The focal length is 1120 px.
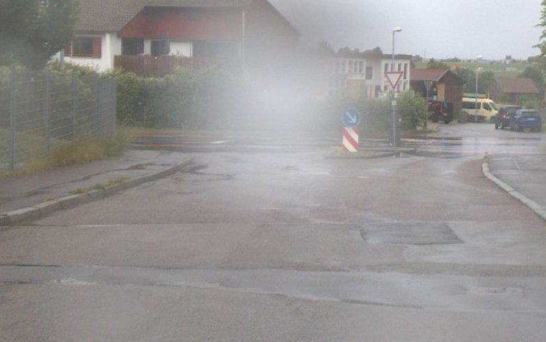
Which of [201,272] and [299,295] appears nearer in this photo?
[299,295]

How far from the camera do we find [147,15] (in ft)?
255

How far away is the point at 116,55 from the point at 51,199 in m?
58.3

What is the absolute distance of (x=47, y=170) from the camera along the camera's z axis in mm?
25348

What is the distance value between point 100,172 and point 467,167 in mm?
10250

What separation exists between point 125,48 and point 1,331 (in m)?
69.2

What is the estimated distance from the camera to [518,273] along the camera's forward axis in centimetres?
1089

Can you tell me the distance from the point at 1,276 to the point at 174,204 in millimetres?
8011

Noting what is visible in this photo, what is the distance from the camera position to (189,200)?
19.9 metres

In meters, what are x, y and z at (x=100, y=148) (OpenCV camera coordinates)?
(-4.47, -0.58, 30.08)

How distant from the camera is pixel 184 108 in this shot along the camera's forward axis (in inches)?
2616

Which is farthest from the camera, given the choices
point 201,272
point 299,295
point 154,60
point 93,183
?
point 154,60

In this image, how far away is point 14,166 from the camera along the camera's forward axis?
23652 millimetres

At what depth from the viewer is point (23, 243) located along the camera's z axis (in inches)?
546

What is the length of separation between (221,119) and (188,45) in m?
12.8

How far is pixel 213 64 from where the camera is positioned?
7403 centimetres

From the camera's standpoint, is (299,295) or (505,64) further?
(505,64)

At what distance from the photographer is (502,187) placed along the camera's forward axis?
22687 mm

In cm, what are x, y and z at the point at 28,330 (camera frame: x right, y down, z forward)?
(-169, 106, 820)

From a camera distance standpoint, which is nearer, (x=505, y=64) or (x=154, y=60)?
(x=505, y=64)

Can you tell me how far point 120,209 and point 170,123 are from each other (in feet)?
161

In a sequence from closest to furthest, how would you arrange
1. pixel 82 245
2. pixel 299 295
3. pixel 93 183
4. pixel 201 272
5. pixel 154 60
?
1. pixel 299 295
2. pixel 201 272
3. pixel 82 245
4. pixel 93 183
5. pixel 154 60

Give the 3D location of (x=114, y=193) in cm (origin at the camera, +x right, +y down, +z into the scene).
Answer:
(-293, 37, 2150)
